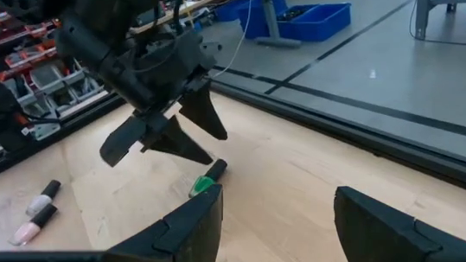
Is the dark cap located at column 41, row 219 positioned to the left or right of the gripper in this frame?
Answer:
left
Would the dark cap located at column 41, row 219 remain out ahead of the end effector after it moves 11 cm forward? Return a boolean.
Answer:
True
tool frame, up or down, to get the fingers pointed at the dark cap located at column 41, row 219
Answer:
Down
